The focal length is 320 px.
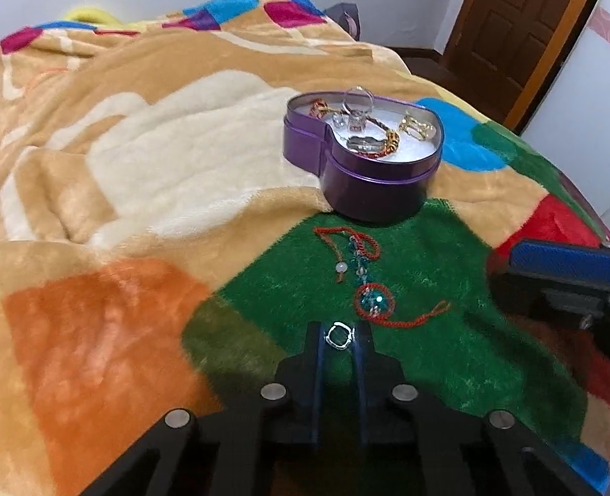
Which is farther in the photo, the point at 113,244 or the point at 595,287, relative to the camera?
the point at 113,244

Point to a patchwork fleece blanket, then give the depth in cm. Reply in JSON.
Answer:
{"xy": [111, 154], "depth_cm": 17.9}

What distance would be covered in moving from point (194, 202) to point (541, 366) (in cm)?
19.6

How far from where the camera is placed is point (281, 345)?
0.116m

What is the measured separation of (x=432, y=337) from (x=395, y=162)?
78mm

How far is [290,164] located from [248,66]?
131mm

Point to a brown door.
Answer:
(519, 0)

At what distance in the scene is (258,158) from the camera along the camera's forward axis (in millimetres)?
188

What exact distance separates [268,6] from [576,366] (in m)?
0.729

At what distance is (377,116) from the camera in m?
0.196

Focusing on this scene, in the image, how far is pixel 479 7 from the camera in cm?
125.2

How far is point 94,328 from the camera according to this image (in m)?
0.105

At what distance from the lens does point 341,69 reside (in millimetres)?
273

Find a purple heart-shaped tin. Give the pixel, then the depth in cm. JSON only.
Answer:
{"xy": [366, 179], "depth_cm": 13.9}

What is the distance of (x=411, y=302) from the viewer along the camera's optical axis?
5.18 inches

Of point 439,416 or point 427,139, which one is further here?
point 427,139

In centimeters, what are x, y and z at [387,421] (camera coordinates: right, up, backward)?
(2.0, -4.4, -6.9)

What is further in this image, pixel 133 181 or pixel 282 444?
pixel 133 181

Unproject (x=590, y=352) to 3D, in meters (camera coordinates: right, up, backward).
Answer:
(0.159, -0.060, -0.115)

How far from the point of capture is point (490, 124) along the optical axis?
26.2cm

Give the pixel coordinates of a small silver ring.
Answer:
[339, 335]
